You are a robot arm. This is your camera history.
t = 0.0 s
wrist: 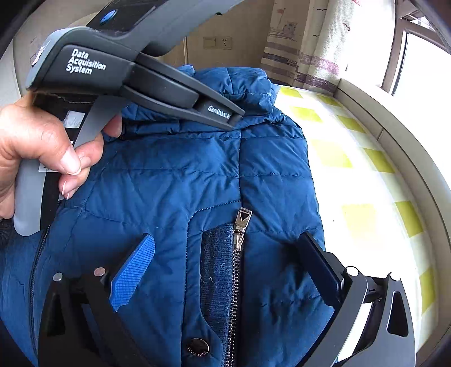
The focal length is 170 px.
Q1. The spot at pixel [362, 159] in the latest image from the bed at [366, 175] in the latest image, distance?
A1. Estimated: 37 millimeters.

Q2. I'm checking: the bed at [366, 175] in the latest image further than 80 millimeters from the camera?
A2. Yes

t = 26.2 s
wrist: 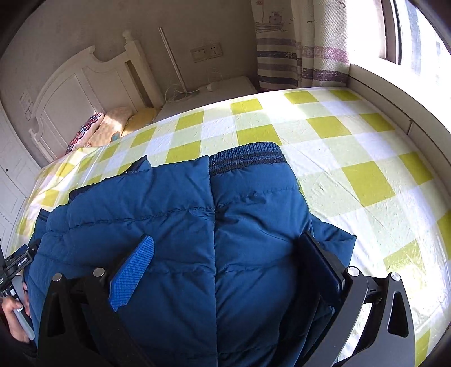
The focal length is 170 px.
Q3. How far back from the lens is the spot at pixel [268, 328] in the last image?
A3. Estimated at 73 millimeters.

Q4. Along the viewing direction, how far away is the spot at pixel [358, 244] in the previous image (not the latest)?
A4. 122 millimeters.

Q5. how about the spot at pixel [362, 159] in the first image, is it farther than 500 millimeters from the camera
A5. No

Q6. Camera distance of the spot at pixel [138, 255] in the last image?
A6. That's 86 millimeters.

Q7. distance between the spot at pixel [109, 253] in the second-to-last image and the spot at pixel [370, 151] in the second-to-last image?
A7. approx 368 millimeters

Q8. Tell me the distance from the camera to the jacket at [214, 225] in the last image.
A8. Depth: 113 millimeters.

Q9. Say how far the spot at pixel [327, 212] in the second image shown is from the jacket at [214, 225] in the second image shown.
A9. That's roughly 106 millimeters.

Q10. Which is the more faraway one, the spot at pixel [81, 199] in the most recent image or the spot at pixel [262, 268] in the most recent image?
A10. Farther: the spot at pixel [81, 199] in the most recent image

